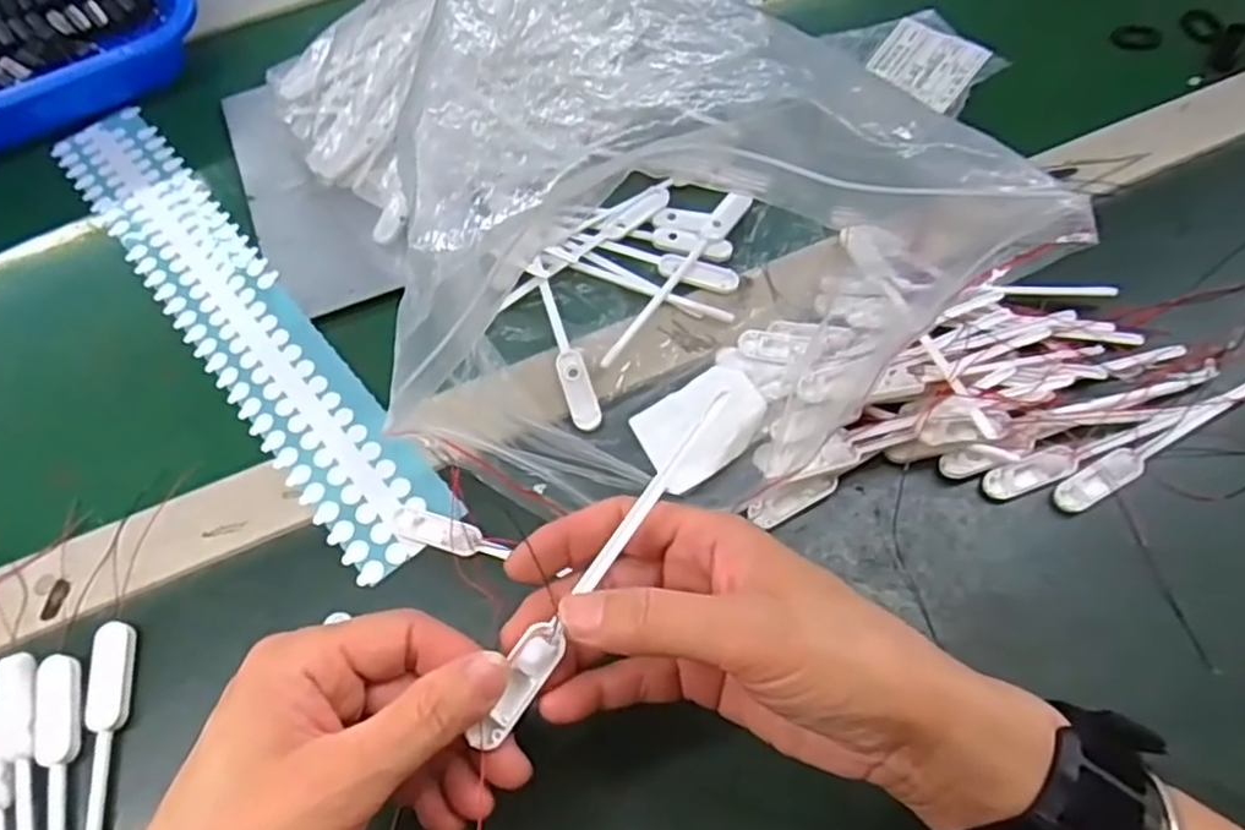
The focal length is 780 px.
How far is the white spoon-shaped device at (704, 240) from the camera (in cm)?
42.7
